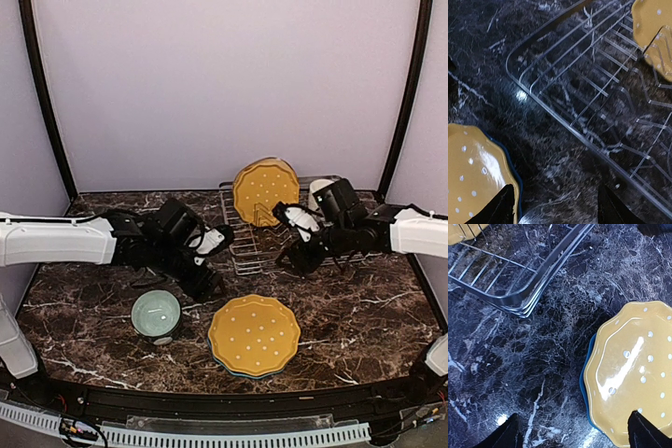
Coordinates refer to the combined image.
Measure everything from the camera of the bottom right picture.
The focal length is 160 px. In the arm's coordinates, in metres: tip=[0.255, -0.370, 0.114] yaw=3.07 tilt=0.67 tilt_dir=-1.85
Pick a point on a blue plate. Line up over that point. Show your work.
Blue plate: at (582, 388)
Where the gripper would land: (562, 398)
Gap right in the picture ≈ 0.021 m
Gap up in the picture ≈ 0.016 m
Picture right, in the arm's axes = (cos(yaw), sin(yaw)) = (cos(3.07), sin(3.07)) = (-0.997, 0.072)
Picture up, in the arm's axes = (-sin(yaw), cos(yaw)) = (-0.072, -0.997)
Move = gap right × picture right + gap up × picture up = 0.021 × (-0.997, 0.072) + 0.016 × (-0.072, -0.997) = (-0.022, -0.014) m
Target = tip + move = (0.255, -0.370) + (-0.022, -0.014) = (0.233, -0.384) m
Length of the move = √((-0.022)² + (-0.014)²) = 0.026 m
Lined up to begin with (within 0.02 m)? 0.026 ≥ 0.02, so no
